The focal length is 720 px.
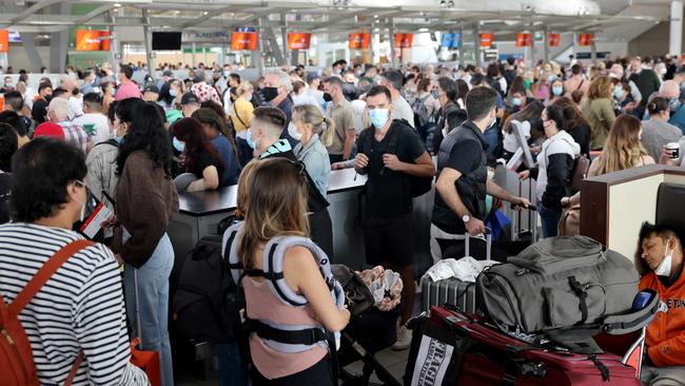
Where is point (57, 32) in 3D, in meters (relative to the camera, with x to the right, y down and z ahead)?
(-7.56, -4.26, 19.20)

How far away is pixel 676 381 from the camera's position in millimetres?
3242

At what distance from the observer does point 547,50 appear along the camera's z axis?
2775cm

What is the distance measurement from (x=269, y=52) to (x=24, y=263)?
20392mm

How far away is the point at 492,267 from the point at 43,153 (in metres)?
1.73

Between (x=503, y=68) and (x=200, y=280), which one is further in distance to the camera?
(x=503, y=68)

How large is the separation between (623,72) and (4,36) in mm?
13148

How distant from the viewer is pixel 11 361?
6.42 ft

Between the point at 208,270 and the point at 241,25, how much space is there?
1771 cm

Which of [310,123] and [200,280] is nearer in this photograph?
[200,280]

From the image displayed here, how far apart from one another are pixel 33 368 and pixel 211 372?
251cm

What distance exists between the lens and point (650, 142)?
20.1 ft

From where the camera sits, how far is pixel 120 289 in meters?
2.02

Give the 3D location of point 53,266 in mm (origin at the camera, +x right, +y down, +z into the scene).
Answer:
(-771, 195, 1932)

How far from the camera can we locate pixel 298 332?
99.7 inches

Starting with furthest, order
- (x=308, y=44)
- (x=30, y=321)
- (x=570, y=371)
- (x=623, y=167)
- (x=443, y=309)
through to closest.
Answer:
(x=308, y=44) > (x=623, y=167) > (x=443, y=309) > (x=570, y=371) > (x=30, y=321)

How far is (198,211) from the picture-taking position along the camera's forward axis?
14.6 ft

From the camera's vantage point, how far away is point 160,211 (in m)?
3.40

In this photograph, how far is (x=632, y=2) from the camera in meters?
29.9

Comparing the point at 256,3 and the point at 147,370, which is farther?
the point at 256,3

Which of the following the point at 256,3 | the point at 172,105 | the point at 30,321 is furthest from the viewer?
the point at 256,3

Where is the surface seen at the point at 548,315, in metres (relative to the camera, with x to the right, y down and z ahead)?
(0.77, 0.46, 2.69)

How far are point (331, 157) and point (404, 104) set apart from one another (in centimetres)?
112
